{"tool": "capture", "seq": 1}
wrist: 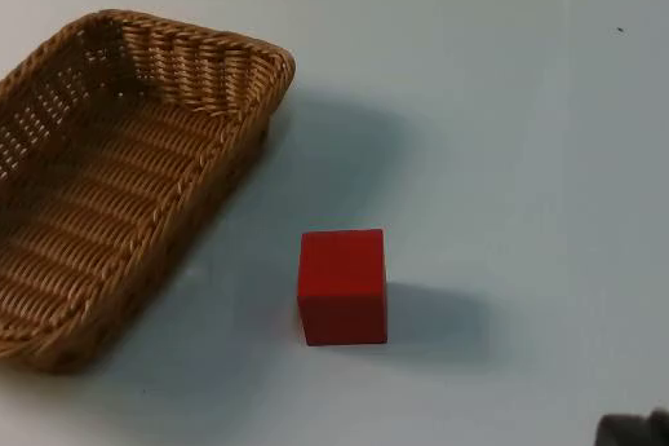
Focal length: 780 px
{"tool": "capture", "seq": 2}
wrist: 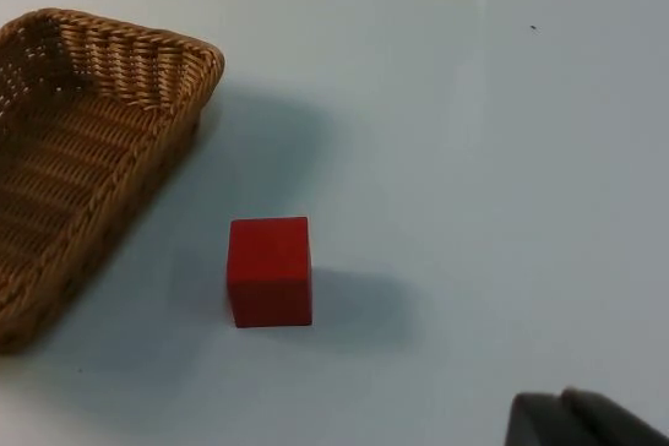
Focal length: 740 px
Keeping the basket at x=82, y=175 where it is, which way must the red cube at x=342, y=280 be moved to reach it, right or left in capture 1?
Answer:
Left
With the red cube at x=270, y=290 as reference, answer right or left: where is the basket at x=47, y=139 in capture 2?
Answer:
Left
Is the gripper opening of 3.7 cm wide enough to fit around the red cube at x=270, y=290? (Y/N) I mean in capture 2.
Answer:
N
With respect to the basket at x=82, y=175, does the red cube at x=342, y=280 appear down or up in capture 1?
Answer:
Down
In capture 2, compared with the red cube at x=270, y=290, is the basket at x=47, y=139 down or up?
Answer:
Up
